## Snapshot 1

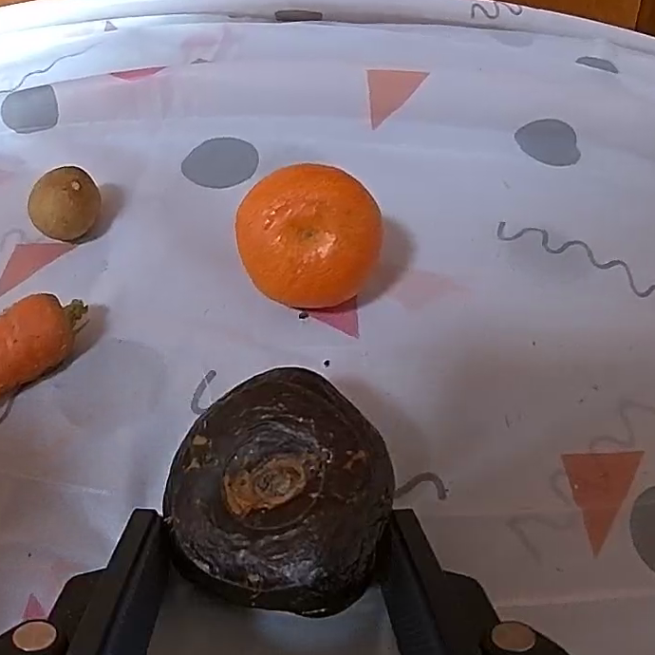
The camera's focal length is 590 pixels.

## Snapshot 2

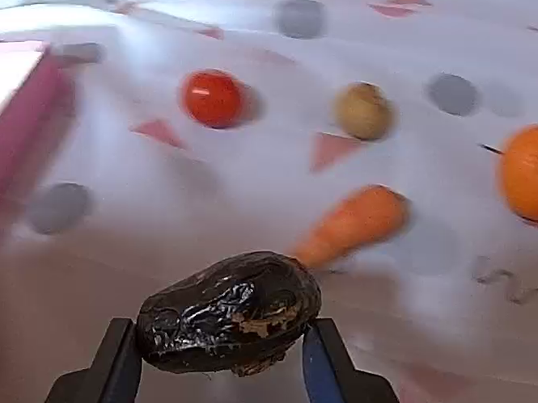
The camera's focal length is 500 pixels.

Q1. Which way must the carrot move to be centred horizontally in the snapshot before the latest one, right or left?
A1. Right.

